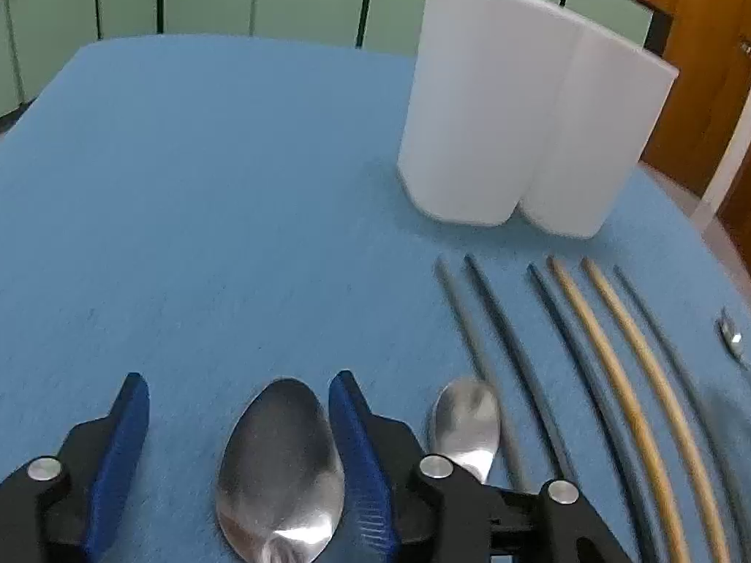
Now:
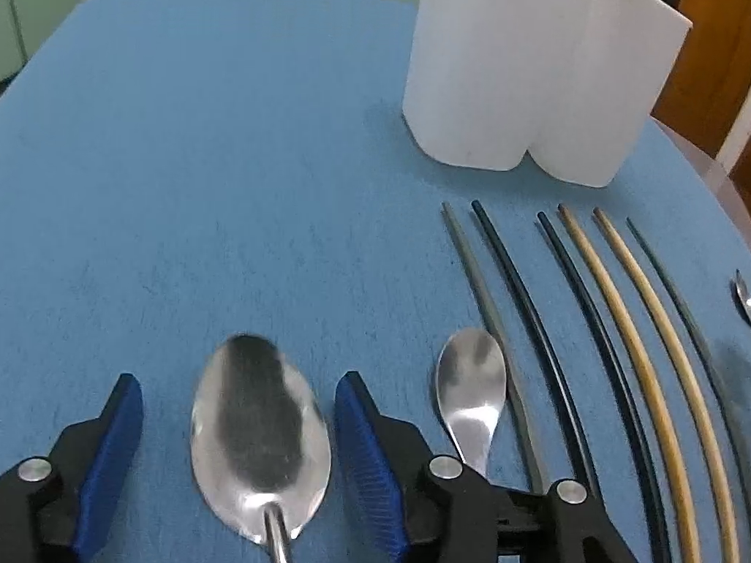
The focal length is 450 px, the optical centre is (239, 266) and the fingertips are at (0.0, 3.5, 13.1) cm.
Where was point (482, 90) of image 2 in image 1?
[475, 148]
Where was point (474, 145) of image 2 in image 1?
[466, 200]
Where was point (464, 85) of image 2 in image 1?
[459, 143]
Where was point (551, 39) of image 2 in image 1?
[541, 96]
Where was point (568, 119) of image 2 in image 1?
[557, 173]
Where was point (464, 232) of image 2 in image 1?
[457, 285]
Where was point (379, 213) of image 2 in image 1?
[376, 268]
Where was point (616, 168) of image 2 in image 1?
[604, 218]
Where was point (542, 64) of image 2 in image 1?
[532, 121]
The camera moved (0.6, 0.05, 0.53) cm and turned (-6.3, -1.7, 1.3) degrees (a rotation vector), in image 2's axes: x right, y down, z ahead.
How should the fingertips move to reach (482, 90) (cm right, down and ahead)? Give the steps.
Match in image 1: (475, 148)
Lens distortion: too large to triangulate
Depth: about 17.0 cm
Right of the camera: about 11.0 cm
Down from the camera: about -8.0 cm
From the fingertips = (right, down, depth) - fingertips = (11.0, -8.0, 17.0) - (0.0, 3.5, 13.1) = (11.0, -11.5, 3.9) cm
Between the fingers? no
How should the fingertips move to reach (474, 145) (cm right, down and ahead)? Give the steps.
Match in image 1: (466, 200)
Lens distortion: too large to triangulate
Depth: about 19.3 cm
Right of the camera: about 11.6 cm
Down from the camera: about -6.0 cm
From the fingertips = (right, down, depth) - fingertips = (11.6, -6.0, 19.3) - (0.0, 3.5, 13.1) = (11.6, -9.5, 6.2) cm
Between the fingers? no
